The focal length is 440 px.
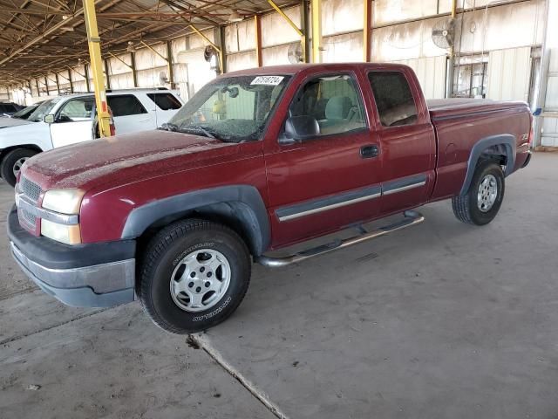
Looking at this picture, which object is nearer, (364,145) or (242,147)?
(242,147)

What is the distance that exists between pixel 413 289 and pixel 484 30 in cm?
1025

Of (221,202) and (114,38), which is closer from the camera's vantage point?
(221,202)

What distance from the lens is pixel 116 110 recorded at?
29.6 feet

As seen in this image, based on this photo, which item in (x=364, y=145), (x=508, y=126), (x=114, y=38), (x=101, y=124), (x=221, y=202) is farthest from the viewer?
(x=114, y=38)

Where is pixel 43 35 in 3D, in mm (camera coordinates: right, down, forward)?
(-10839, -7994, 20422)

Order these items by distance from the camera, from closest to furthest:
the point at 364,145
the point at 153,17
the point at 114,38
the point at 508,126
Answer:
the point at 364,145
the point at 508,126
the point at 153,17
the point at 114,38

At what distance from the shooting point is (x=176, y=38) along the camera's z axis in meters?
22.7

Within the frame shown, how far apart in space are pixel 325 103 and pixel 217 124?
0.90 m

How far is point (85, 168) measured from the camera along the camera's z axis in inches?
112

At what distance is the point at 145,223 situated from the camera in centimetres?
267

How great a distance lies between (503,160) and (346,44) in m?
10.8

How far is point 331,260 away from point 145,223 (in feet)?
7.00

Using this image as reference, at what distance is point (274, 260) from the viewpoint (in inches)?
130

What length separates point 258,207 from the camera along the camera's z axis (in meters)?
3.10

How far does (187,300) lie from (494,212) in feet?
12.8

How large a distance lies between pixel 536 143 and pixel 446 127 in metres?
8.24

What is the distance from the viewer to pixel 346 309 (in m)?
3.35

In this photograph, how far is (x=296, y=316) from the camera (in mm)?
3268

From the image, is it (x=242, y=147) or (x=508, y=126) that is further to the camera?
(x=508, y=126)

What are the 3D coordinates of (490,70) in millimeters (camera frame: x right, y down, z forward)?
(5361, -3526, 11266)

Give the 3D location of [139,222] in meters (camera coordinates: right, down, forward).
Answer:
(-0.83, 0.08, 2.64)

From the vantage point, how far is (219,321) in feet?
10.3
